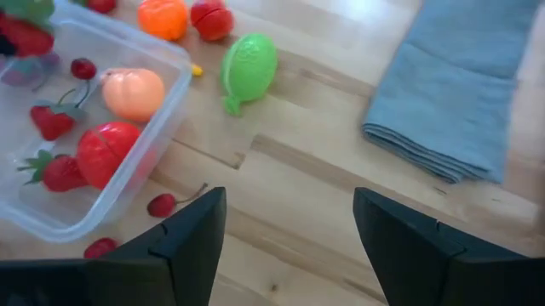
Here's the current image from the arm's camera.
**If the left side of the image is trimmed away right up to the gripper, is the red fruit at column 106, row 141 removed?**
Yes

**Drawing a vertical line through the orange fruit at column 162, row 13, how many of the lime-green fruit at column 250, row 60 and the orange fruit at column 162, row 13 lie strictly to its left in the picture: none or one?**
None

**Would packing the strawberry at column 57, row 172 away shrink the tally of items left of the gripper in the camera's view?**
Yes

**In normalised coordinates running from -1 at the left edge to +1 at the right edge, is the orange fruit at column 162, row 13's horizontal coordinate positive or negative?**
Negative

**To nudge the strawberry at column 57, row 172 with the gripper, which way should the gripper head, right or left, from the camera's view?**
Left

**Drag the red fruit at column 106, row 141 horizontally toward the nearest side edge of the frame. Which of its sides is at the back, left or right?**
Right

